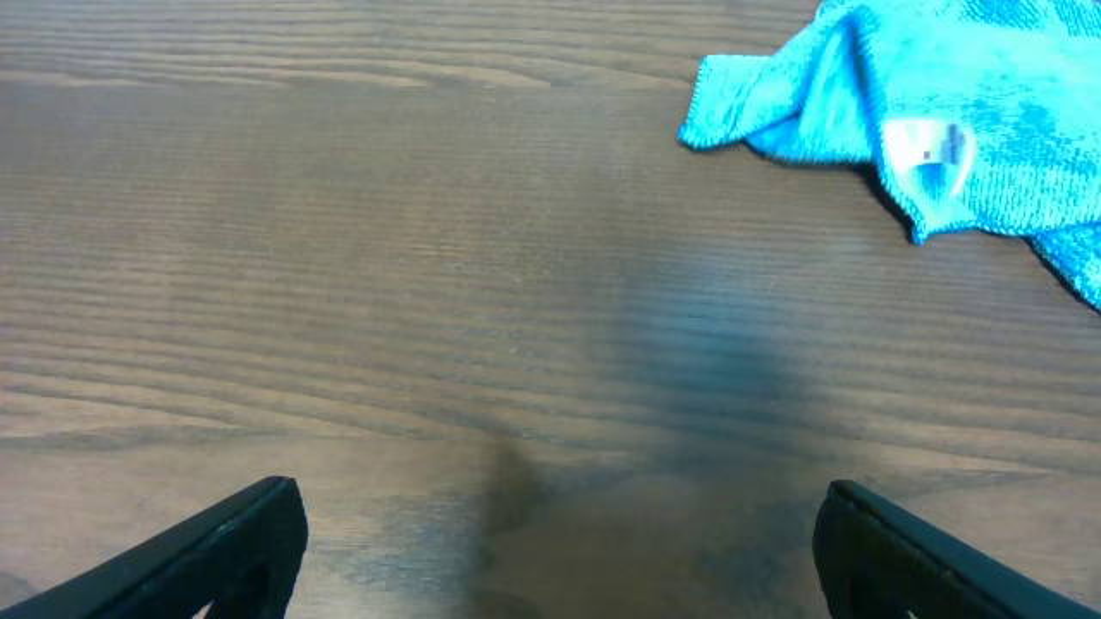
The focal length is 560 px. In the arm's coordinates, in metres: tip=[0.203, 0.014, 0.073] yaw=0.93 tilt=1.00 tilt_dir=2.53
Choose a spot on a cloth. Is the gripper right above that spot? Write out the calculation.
Cloth: at (938, 88)
Spot straight below the gripper: (564, 567)
Gap right in the picture ≈ 0.141 m
Gap up in the picture ≈ 0.157 m
Picture right, in the arm's axes = (cos(yaw), sin(yaw)) = (cos(0.93), sin(0.93)) = (0.598, 0.802)
Picture up, in the arm's axes = (-sin(yaw), cos(yaw)) = (-0.802, 0.598)
Move = gap right × picture right + gap up × picture up = 0.141 × (0.598, 0.802) + 0.157 × (-0.802, 0.598) = (-0.042, 0.207) m
Goal = tip + move = (0.203, 0.014) + (-0.042, 0.207) = (0.161, 0.221) m
Length of the move = √((-0.042)² + 0.207²) = 0.211 m
Lined up (within 0.02 m)? 0.211 ≥ 0.02, so no
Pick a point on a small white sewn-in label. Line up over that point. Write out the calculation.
Small white sewn-in label: at (922, 140)
Spot straight below the gripper: (564, 567)
Gap right in the picture ≈ 0.139 m
Gap up in the picture ≈ 0.146 m
Picture right, in the arm's axes = (cos(yaw), sin(yaw)) = (cos(0.93), sin(0.93)) = (0.598, 0.802)
Picture up, in the arm's axes = (-sin(yaw), cos(yaw)) = (-0.802, 0.598)
Move = gap right × picture right + gap up × picture up = 0.139 × (0.598, 0.802) + 0.146 × (-0.802, 0.598) = (-0.034, 0.199) m
Goal = tip + move = (0.203, 0.014) + (-0.034, 0.199) = (0.169, 0.213) m
Length of the move = √((-0.034)² + 0.199²) = 0.202 m
Lined up already (within 0.02 m)? 0.202 ≥ 0.02, so no
